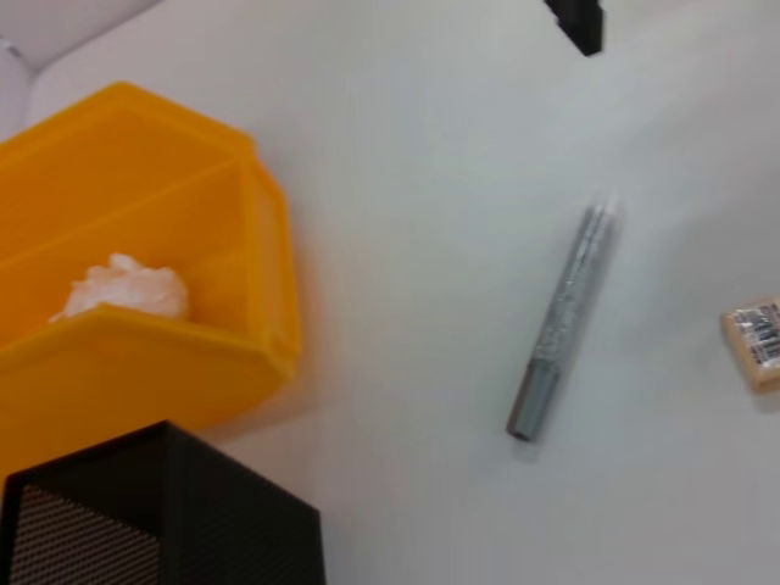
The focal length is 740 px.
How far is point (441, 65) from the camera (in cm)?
44.1
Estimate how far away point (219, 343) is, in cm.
29.5
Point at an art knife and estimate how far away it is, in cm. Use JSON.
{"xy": [562, 323], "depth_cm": 31.1}
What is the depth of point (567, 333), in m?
0.309
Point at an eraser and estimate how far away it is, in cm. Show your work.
Pixel: (755, 341)
Edges: (750, 305), (750, 388)
Apparent size = 388 − 305 = 83 px
Physical size ≈ 3.1 cm
Depth = focal length × physical size ÷ apparent size = 740 × 3.1 ÷ 83 = 27.6 cm
